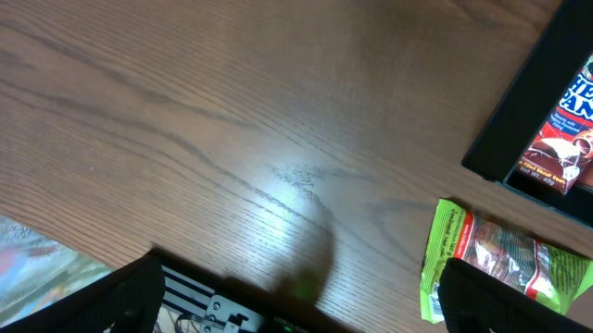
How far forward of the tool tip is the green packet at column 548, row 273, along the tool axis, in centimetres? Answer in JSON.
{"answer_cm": 14.5}
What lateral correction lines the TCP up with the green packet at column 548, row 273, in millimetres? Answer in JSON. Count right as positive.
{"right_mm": 245}
